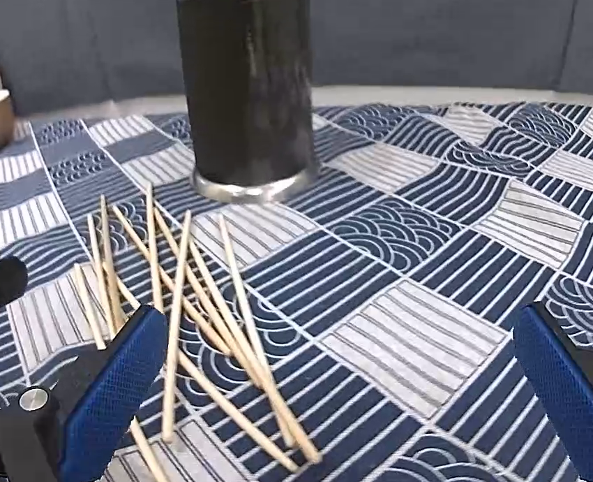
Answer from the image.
[request] Can you tell if the spot at (173, 144) is more than 30 cm away from the camera? Answer in JSON.
[reply] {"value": true}
[request] Next, the distance between the spot at (173, 144) and the spot at (402, 168). (in centimetres) Answer in JSON.
[reply] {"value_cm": 24.5}
[request] Of the spot at (402, 168) and the spot at (141, 391), which lies nearer to the camera? Answer in JSON.
[reply] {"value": "spot at (141, 391)"}
[request] Depth reading at the spot at (269, 239) in centimetres? Answer in JSON.
[reply] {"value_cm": 29.2}
[request] Depth estimate for the spot at (503, 223), please. (in centimetres) Answer in JSON.
[reply] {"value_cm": 29.1}
[request] How far is the spot at (257, 441) from where the picture was taken in centimetres? Answer in JSON.
[reply] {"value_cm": 17.0}
[request] Please report the distance between the lens and the spot at (515, 415). (in centimetres) Answer in JSON.
[reply] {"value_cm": 16.7}
